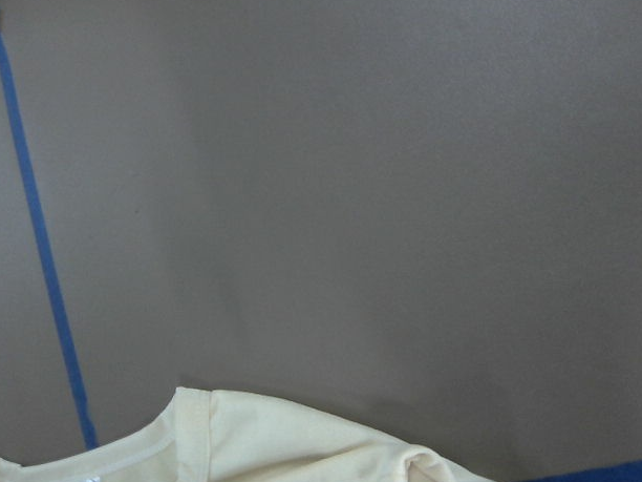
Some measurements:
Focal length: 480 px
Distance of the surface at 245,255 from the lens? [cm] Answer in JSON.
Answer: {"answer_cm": 25.8}
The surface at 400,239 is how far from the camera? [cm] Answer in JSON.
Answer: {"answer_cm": 23.0}
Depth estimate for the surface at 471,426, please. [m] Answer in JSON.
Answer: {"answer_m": 0.215}
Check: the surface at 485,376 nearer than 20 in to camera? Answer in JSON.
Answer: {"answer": true}
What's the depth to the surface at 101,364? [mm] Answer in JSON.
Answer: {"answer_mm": 289}
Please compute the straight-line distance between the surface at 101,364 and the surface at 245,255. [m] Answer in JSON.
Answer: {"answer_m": 0.116}
